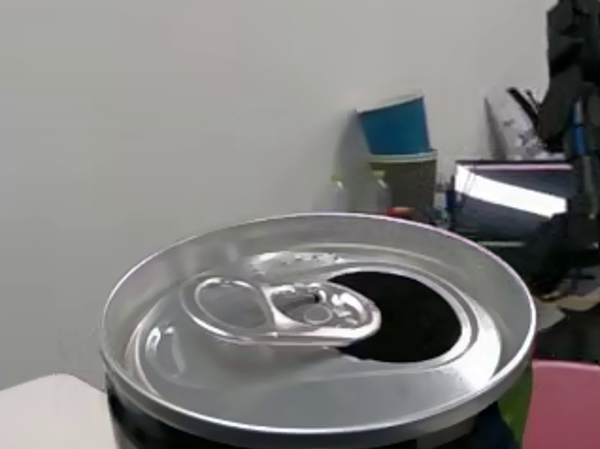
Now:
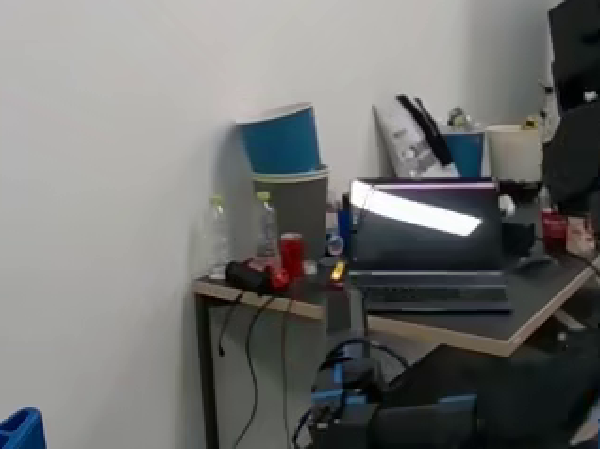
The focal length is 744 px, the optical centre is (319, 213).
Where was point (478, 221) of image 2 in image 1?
[563, 201]
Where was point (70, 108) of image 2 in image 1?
[218, 97]
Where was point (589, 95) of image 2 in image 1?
[563, 68]
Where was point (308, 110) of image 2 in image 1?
[420, 99]
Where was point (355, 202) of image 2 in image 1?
[459, 183]
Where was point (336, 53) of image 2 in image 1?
[449, 49]
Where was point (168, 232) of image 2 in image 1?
[296, 204]
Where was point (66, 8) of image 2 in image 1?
[216, 15]
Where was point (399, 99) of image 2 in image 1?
[509, 91]
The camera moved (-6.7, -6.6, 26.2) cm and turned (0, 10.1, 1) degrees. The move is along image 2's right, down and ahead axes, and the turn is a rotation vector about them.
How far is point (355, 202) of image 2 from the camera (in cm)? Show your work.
Same point in image 1: (459, 183)
Lens distortion: small
Corrected for the turn = (459, 183) rotated by (0, -10.1, -1) degrees = (326, 182)
Disparity in x = 326 - 355 = -29 px
Pixels from centre = 326 - 319 = 7 px
Depth = (focal length * move right - pixels from centre * move ahead) / disparity = (744 * (-6.7) - 7 * 26.2) / (-29) = (-4984.8 - 183.4) / (-29) = -5168.2 / (-29) = 178.2 cm
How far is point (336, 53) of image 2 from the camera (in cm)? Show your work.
Same point in image 1: (449, 49)
Lens distortion: small
Corrected for the turn = (449, 49) rotated by (0, -10.1, -1) degrees = (314, 50)
Disparity in x = 314 - 336 = -22 px
Pixels from centre = 314 - 319 = -5 px
Depth = (focal length * move right - pixels from centre * move ahead) / disparity = (744 * (-6.7) - (-5) * 26.2) / (-22) = (-4984.8 - (-131)) / (-22) = -4853.8 / (-22) = 220.6 cm
